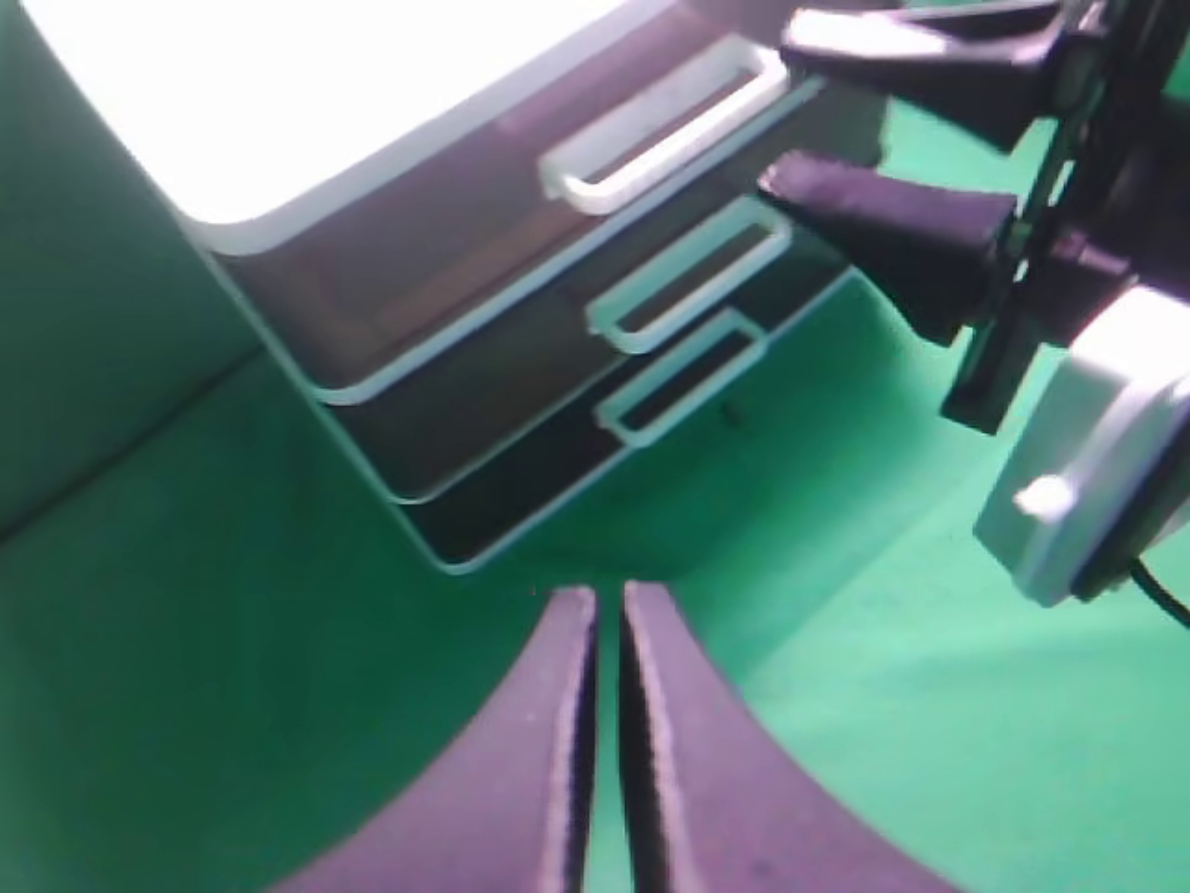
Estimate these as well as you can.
**Question:** Can the hand, opened 1.7 cm, get around the handle at pixel (729, 324)? Return a boolean.
**Answer:** false

**Question:** Give me a length estimate for the handle at pixel (729, 324). (in cm)
**Answer:** 10.5 cm

**Question:** How far apart are the handle at pixel (729, 324) and the drawer at pixel (646, 395) in real space, point to point? (in cm)
**Answer:** 6.5 cm

